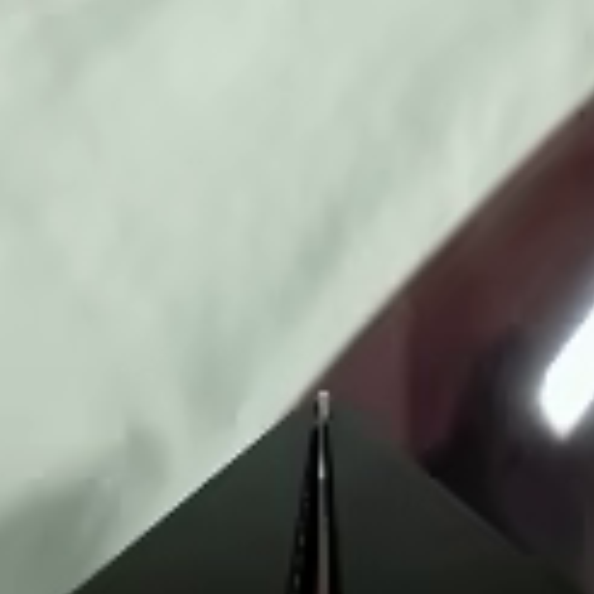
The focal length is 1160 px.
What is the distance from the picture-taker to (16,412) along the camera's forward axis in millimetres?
229

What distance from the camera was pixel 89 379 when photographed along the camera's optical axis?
0.24 m

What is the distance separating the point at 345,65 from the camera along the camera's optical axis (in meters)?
0.28

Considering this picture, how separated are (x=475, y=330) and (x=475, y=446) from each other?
0.106 ft

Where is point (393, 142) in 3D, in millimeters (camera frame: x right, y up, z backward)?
(25, 40, -297)

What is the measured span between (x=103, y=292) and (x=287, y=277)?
1.98 inches

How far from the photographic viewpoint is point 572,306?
0.35m

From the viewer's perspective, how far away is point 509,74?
328mm

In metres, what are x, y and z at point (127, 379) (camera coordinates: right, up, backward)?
(-0.036, -0.017, -0.246)

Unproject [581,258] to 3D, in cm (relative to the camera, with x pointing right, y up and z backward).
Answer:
(8.7, 1.2, -35.4)

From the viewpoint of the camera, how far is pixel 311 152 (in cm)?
27.8

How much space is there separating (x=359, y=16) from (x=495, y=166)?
2.51 inches

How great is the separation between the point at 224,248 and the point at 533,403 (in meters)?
0.12

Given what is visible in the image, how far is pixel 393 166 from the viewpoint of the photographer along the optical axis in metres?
0.30

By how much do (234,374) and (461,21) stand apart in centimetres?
12.0

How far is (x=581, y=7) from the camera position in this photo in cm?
35.0

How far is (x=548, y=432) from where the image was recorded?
345mm

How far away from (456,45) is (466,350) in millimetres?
83
